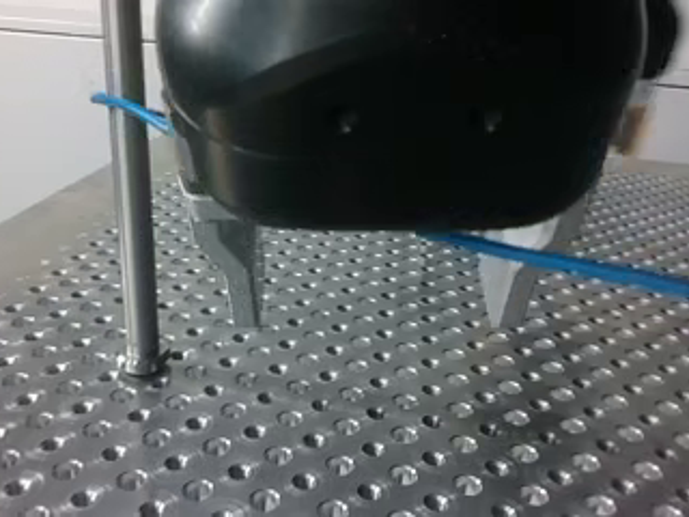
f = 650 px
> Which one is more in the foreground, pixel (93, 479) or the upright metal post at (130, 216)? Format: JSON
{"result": "pixel (93, 479)"}
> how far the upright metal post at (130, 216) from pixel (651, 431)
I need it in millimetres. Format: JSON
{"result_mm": 200}
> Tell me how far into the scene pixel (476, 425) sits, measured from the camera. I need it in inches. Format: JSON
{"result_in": 9.2}
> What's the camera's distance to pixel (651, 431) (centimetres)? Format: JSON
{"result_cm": 23.8}
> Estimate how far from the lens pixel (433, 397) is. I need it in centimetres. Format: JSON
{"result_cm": 24.7}
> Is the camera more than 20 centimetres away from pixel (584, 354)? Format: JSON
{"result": true}
